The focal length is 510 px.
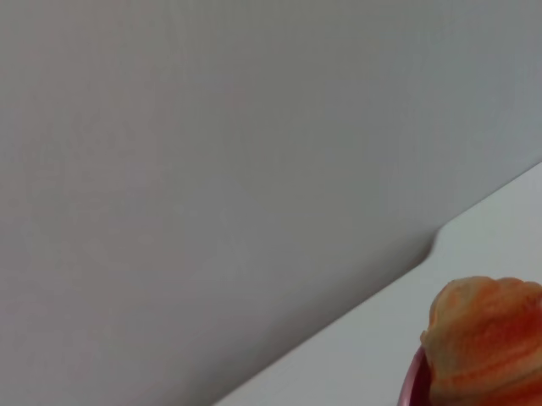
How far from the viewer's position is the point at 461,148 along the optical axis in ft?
1.605

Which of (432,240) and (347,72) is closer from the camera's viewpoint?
(347,72)

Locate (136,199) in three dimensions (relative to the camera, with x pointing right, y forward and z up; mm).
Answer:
(-82, 332, 4)

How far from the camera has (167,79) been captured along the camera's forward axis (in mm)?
309

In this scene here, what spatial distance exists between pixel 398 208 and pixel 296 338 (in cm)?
15.2

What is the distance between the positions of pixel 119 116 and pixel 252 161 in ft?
0.334

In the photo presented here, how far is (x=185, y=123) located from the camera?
0.328m

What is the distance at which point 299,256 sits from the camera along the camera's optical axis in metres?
0.434

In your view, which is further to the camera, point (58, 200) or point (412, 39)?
point (412, 39)

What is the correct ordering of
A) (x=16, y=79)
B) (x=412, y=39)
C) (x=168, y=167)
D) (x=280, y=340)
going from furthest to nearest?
(x=280, y=340)
(x=412, y=39)
(x=168, y=167)
(x=16, y=79)

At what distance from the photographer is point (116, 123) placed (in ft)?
0.999

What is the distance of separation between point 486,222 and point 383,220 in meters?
0.119

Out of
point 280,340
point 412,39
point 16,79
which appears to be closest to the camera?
point 16,79

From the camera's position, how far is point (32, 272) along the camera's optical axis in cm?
31.5

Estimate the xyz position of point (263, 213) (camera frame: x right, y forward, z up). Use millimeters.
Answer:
(-1, 393, -6)

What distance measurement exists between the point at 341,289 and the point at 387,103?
176mm

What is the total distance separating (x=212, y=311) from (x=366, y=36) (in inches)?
9.35

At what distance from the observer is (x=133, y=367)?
15.22 inches

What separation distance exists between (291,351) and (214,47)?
259mm

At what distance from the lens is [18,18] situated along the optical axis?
256mm

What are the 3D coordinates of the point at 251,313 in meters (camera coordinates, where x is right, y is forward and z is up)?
(-0.011, 0.431, -0.091)

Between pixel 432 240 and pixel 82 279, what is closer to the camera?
pixel 82 279

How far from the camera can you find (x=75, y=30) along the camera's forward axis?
0.272 meters
